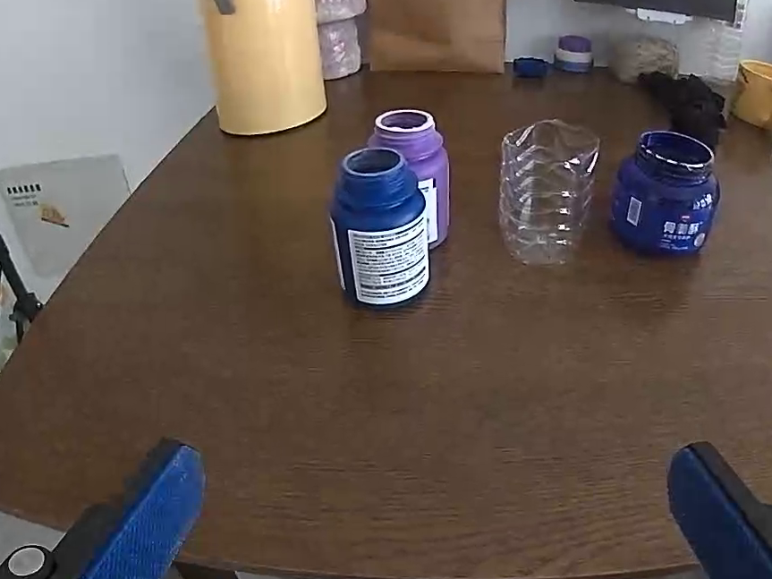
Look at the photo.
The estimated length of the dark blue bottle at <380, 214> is 10.4 cm.
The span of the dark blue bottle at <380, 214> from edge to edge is 5.8 cm.
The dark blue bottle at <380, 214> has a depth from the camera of 33.1 cm.
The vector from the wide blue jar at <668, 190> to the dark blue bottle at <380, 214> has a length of 21.5 cm.
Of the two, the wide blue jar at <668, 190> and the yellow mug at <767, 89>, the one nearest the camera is the wide blue jar.
